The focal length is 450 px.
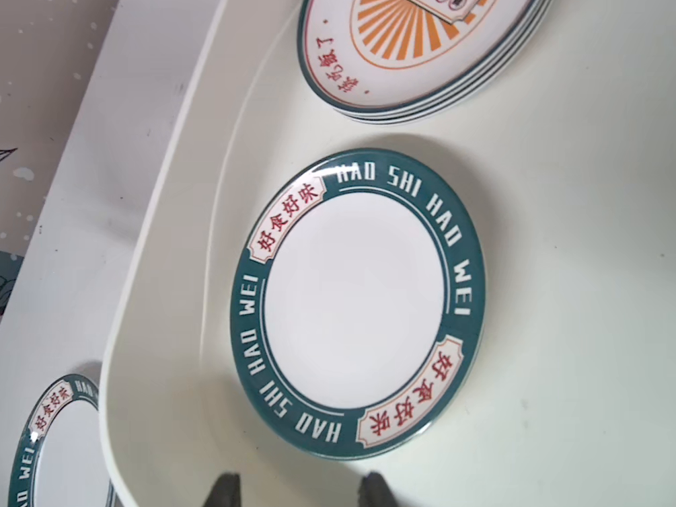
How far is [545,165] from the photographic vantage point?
262mm

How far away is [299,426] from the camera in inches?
11.13

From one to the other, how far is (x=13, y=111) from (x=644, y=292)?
2.456ft

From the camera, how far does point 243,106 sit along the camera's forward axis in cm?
34.1

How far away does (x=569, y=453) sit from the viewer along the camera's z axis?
22.8 cm

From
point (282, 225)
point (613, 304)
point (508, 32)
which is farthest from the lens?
point (282, 225)

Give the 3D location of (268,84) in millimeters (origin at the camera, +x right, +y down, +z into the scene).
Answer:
(-56, -125, 351)

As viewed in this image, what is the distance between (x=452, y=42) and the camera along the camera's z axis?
28.5 centimetres

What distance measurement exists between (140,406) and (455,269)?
218mm

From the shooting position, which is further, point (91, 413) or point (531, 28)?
point (91, 413)

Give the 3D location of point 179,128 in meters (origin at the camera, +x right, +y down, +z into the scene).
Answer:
(-0.113, -0.083, 0.308)

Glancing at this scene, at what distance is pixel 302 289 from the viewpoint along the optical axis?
1.046 ft

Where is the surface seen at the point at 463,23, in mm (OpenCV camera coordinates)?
(76, -133, 284)

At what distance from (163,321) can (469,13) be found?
27.9 cm

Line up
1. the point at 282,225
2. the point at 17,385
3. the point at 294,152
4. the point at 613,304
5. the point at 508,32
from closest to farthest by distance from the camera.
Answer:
1. the point at 613,304
2. the point at 508,32
3. the point at 282,225
4. the point at 294,152
5. the point at 17,385

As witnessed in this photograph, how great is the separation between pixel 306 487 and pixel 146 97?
17.37 inches

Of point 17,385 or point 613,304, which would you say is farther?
point 17,385

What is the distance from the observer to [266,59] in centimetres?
34.7

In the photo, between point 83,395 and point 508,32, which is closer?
point 508,32

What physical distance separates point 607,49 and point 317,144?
0.19 m

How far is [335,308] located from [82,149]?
46.7 cm

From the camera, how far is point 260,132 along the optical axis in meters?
0.35

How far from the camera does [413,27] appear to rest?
0.30m
